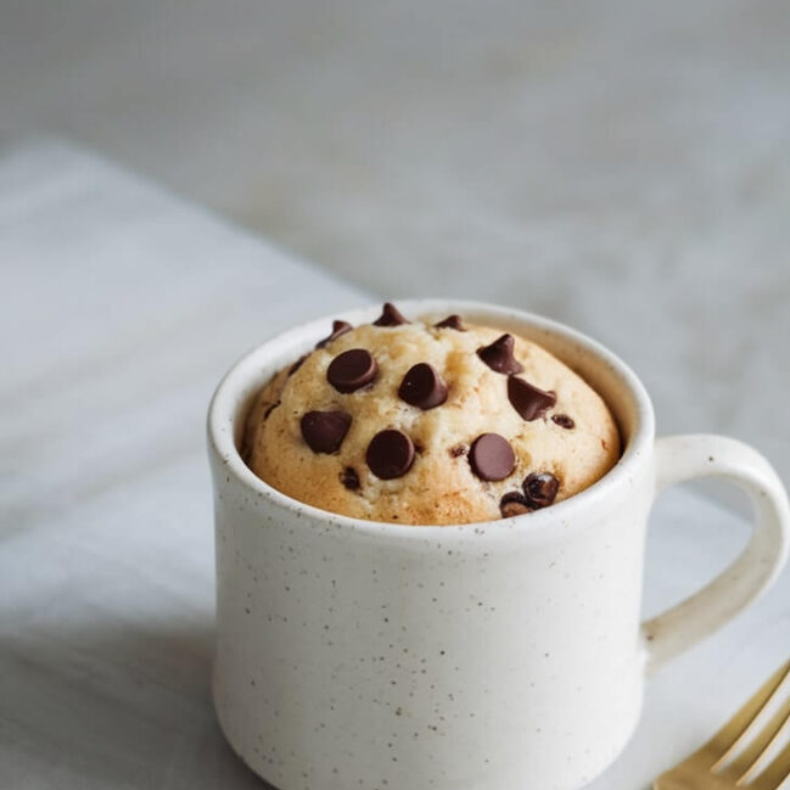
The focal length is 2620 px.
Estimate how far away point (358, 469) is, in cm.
49.4
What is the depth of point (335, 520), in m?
0.479
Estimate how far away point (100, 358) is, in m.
0.700
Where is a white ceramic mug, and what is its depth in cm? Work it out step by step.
Position in the image: (458, 615)
Opposite edges: (213, 689), (786, 515)
Size in the image = √((786 − 213)² + (689 − 515)²) = 599 px
True size ≈ 11.5 cm
Depth = focal length × true size ÷ size in the image = 2620 × 11.5 ÷ 599 = 50.3 cm
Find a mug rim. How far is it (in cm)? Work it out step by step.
Position in the image: (413, 533)
Opposite edges: (211, 410), (653, 432)
Size in the image = √((653 − 211)² + (432 − 410)²) = 443 px
True size ≈ 8.6 cm
Depth = focal length × true size ÷ size in the image = 2620 × 8.6 ÷ 443 = 50.9 cm
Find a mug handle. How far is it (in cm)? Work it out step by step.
Position in the image: (745, 564)
Opposite edges: (688, 648), (738, 443)
Size in the image = √((738 − 688)² + (648 − 443)²) = 211 px
True size ≈ 4.3 cm
Depth = focal length × true size ÷ size in the image = 2620 × 4.3 ÷ 211 = 53.4 cm
